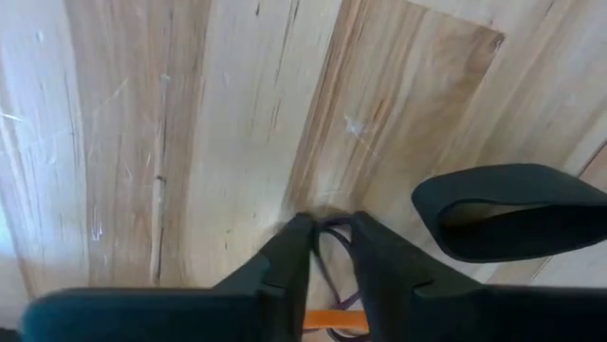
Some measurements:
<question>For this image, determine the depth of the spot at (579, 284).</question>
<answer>Its depth is about 120 mm.</answer>
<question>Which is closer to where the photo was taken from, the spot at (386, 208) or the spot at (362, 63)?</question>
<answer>That's the spot at (362, 63).</answer>
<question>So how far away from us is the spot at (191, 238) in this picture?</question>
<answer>Roughly 117 mm from the viewpoint.</answer>
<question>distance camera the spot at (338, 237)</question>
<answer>It's about 112 mm away.</answer>
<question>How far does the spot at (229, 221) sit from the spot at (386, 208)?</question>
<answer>The distance is about 56 mm.</answer>
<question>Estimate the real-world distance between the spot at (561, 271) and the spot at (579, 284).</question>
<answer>Around 12 mm.</answer>
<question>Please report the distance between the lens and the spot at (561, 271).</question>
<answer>The camera is 117 mm from the spot at (561, 271).</answer>
